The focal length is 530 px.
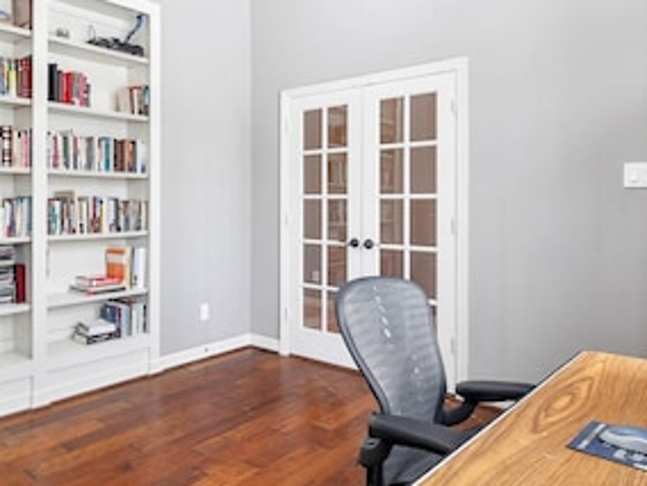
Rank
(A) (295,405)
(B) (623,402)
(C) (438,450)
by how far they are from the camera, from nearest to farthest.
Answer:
(C) (438,450) → (B) (623,402) → (A) (295,405)

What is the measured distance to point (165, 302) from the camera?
3.47 m

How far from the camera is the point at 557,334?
3284 mm

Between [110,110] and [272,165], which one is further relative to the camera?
[272,165]

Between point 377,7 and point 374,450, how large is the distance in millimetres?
3018

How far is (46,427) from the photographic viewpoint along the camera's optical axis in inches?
95.7

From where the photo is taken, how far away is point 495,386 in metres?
1.77

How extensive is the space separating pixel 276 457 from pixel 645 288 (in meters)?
1.93

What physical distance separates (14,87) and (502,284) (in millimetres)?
2920

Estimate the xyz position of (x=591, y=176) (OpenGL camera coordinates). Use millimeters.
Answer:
(1241, 353, -3170)

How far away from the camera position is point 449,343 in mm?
3551

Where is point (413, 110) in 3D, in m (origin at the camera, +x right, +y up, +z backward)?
(0.48, 0.84, -3.57)

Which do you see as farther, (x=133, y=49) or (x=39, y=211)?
(x=133, y=49)

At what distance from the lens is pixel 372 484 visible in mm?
1475

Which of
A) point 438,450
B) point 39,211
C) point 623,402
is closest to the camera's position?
point 438,450

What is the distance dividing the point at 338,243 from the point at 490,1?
1699mm

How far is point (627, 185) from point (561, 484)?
2.36 metres

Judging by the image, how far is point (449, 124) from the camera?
3.47 m

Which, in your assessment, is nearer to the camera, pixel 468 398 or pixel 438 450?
pixel 438 450

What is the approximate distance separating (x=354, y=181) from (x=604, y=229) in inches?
53.5

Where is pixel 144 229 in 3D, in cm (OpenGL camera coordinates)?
(-120, 9, -330)

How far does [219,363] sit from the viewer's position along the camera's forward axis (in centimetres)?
377

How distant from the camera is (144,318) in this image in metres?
3.31
